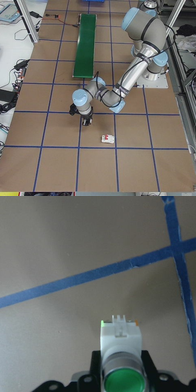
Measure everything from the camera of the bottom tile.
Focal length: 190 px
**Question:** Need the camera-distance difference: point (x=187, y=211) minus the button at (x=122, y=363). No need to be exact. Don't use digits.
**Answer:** Thirty-six millimetres

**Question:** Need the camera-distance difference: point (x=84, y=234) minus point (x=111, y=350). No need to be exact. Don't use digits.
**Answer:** Thirty-two millimetres

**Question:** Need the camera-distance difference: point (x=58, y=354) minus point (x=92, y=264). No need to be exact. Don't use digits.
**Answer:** Thirty-one millimetres

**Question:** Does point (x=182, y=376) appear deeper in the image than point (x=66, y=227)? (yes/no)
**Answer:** Yes

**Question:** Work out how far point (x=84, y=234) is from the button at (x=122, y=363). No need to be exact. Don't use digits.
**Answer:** One hundred ten millimetres

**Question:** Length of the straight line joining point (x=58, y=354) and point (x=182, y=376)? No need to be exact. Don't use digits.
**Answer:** One hundred forty millimetres

